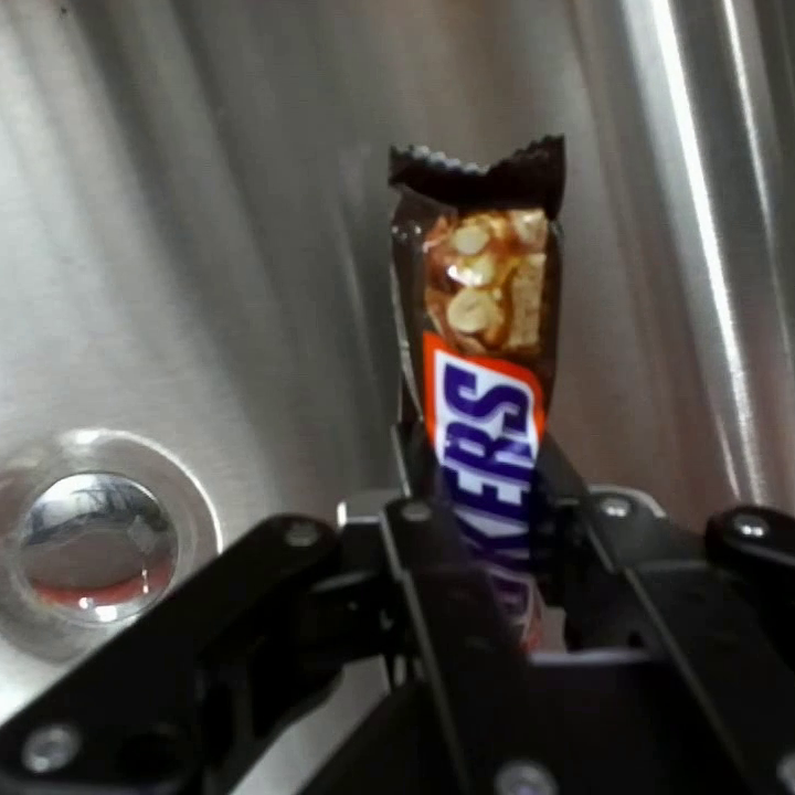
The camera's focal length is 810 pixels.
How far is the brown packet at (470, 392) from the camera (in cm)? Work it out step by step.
True size ≈ 2.5 cm
Edges: (410, 392), (550, 392)
Apparent size = 550 − 410 = 140 px
Depth = focal length × true size / apparent size = 810 × 2.5 / 140 = 14.5 cm
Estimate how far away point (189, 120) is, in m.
0.20
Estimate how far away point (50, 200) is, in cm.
20.2
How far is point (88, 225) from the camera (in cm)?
20.4
